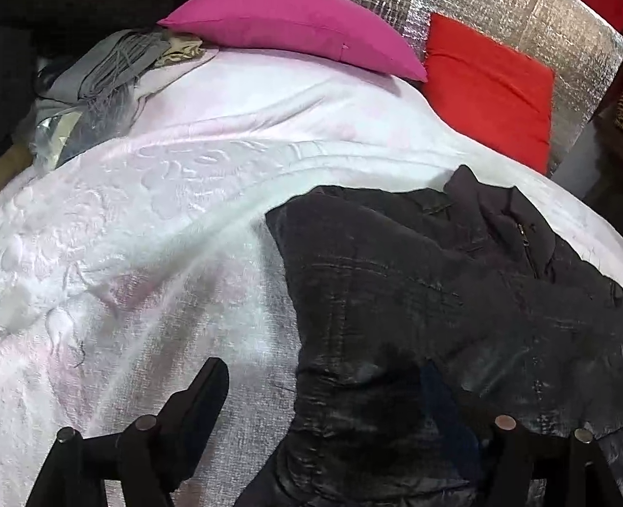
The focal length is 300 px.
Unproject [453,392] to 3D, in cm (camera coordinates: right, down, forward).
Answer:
(4.6, 4.4, 8.1)

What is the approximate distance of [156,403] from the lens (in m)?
0.14

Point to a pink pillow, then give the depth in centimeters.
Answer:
[295, 24], 34.0 centimeters

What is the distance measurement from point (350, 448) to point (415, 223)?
0.20 meters

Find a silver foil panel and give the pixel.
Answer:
(511, 4)

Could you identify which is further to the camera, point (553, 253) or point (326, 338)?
point (553, 253)

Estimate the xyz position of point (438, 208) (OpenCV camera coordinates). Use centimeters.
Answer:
(12.9, -4.8, 28.6)

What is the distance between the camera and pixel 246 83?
387 millimetres

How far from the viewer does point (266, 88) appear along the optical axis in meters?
0.39

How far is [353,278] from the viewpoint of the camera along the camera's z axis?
0.15m

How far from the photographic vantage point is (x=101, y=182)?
0.28m

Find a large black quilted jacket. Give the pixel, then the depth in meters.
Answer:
(447, 318), 0.146 meters

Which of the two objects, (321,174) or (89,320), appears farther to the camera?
(321,174)

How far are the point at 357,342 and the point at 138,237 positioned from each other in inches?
7.80

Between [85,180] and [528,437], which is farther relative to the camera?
[85,180]

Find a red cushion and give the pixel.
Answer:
(491, 88)

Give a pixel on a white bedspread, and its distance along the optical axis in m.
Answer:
(129,259), 0.204 m

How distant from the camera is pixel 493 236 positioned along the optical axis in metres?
0.28

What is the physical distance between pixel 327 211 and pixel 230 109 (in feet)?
0.98

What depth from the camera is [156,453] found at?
2.31 inches

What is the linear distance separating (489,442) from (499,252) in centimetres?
25.7

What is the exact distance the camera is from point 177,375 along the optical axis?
0.495 ft
